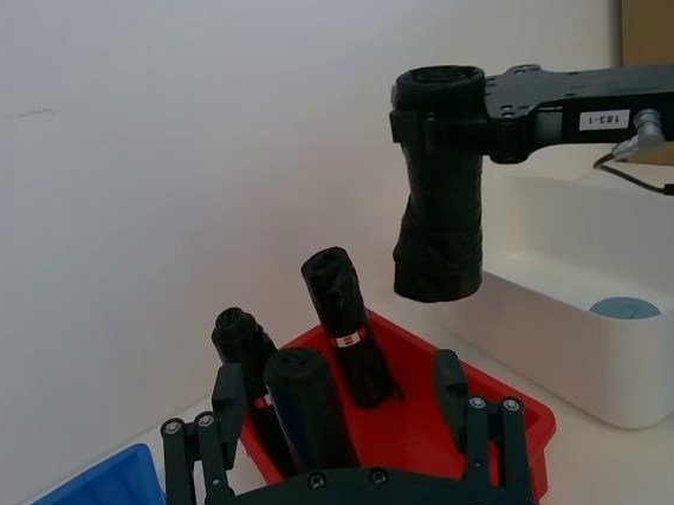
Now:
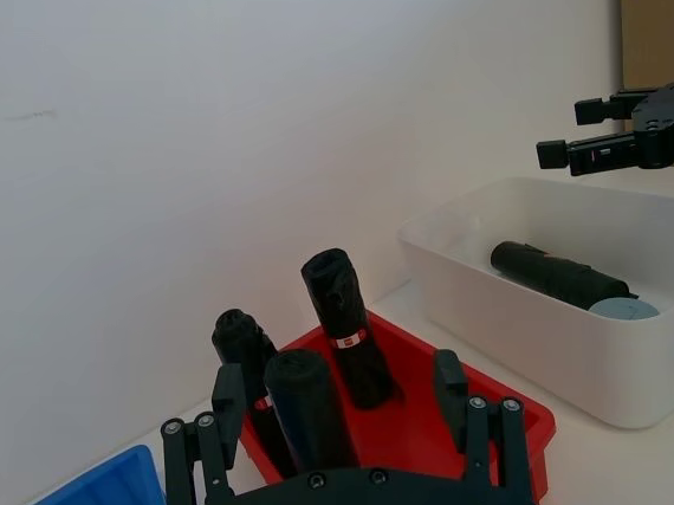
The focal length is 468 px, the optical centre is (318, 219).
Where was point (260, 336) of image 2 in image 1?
[260, 335]
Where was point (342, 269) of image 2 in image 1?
[342, 267]
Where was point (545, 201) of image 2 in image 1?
[546, 201]
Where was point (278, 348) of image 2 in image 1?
[278, 346]
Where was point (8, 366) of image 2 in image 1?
[8, 364]
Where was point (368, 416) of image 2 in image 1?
[368, 416]
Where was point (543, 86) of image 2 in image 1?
hidden
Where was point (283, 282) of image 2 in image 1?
[283, 280]
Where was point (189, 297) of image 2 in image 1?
[189, 296]
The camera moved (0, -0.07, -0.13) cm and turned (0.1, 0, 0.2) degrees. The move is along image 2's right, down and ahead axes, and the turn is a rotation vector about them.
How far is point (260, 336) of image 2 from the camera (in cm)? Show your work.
Match in image 1: (260, 335)
Lens distortion: small
Without the rotation = (260, 335) rotated by (-0.1, 0, -0.2) degrees = (260, 336)
Parallax in x = 260 - 260 = 0 px, too small to triangulate
Estimated depth: about 36.3 cm
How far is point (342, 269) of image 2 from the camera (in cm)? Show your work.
Match in image 1: (342, 267)
Lens distortion: small
Without the rotation = (342, 267) rotated by (-0.1, 0, -0.2) degrees = (342, 268)
Parallax in y = 268 - 269 = -1 px, too small to triangulate
Estimated depth: about 39.7 cm
